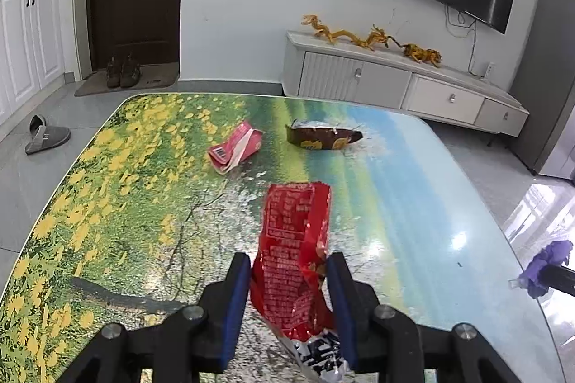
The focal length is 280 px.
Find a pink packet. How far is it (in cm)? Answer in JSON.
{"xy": [244, 140], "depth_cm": 31.8}
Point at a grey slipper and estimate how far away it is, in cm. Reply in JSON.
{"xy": [60, 136], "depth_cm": 103.0}
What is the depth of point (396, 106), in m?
1.411
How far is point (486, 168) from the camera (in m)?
1.407
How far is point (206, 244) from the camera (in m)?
0.240
